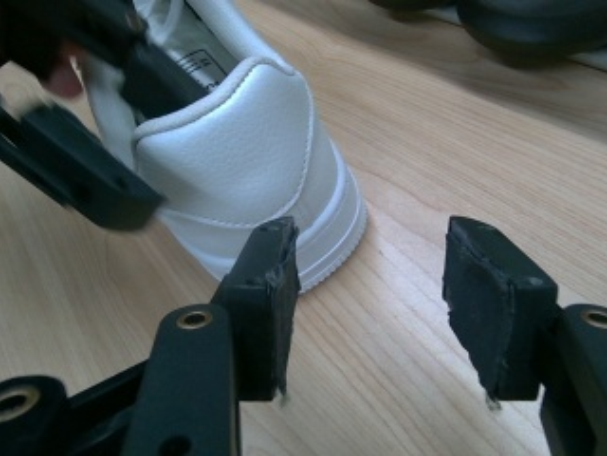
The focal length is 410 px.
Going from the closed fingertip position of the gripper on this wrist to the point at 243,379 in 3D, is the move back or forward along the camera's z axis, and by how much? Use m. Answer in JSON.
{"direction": "back", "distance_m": 0.036}

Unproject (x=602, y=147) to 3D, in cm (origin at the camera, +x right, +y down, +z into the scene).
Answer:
(13.5, -3.6, 17.4)

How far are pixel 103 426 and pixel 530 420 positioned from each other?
0.133 meters

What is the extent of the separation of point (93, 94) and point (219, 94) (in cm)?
5.7

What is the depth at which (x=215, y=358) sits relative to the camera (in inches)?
2.42

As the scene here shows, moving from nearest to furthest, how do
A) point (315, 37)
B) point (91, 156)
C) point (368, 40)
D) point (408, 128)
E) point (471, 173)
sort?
point (91, 156), point (471, 173), point (408, 128), point (368, 40), point (315, 37)

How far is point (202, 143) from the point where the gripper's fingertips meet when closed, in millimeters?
62

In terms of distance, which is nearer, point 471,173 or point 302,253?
point 302,253

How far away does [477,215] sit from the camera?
179 millimetres

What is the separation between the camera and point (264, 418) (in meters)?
0.167

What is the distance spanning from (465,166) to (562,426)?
5.88 inches

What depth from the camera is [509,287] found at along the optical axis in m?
0.071

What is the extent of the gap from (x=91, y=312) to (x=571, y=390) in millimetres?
229

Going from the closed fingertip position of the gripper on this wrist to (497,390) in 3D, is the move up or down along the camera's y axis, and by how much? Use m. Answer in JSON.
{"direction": "down", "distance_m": 0.023}

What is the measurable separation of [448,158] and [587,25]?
0.269ft

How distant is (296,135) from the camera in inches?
5.61

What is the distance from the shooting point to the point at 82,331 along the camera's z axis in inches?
8.86

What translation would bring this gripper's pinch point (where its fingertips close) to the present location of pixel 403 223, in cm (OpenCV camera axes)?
(2.8, -1.1, 7.9)

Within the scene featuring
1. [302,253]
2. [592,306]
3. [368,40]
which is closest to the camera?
[592,306]

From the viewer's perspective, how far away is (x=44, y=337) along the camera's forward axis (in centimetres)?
23.3

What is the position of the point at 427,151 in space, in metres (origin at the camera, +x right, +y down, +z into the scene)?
(0.064, -0.039, 0.206)

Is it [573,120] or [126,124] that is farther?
[573,120]

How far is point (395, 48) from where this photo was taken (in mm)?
256

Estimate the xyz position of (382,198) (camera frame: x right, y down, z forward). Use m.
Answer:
(0.039, -0.015, 0.201)

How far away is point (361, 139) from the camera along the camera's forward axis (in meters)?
0.226

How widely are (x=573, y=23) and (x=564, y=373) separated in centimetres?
17.6
